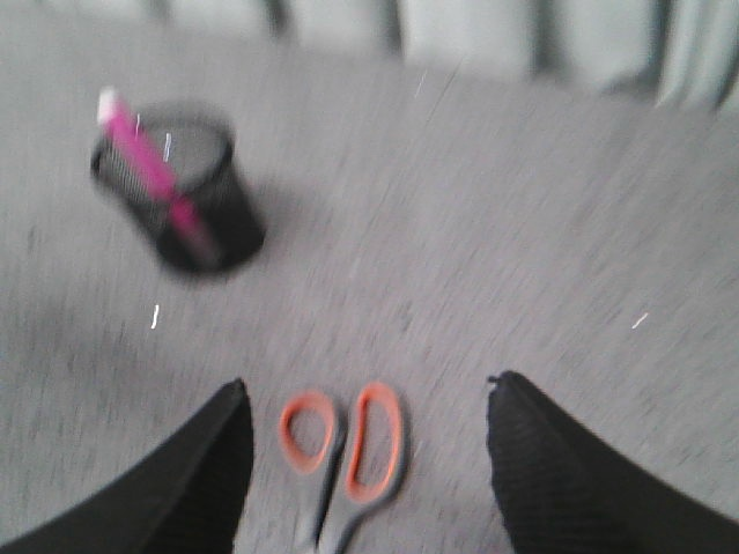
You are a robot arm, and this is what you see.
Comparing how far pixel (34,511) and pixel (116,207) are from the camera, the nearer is pixel (34,511).
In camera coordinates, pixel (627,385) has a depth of 14 inches.
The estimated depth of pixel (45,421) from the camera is 14 inches.
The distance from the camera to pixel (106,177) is 14 inches.
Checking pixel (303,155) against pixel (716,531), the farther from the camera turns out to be pixel (303,155).
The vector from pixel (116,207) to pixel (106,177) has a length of 5 inches.
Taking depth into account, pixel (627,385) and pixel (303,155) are 12 inches apart.
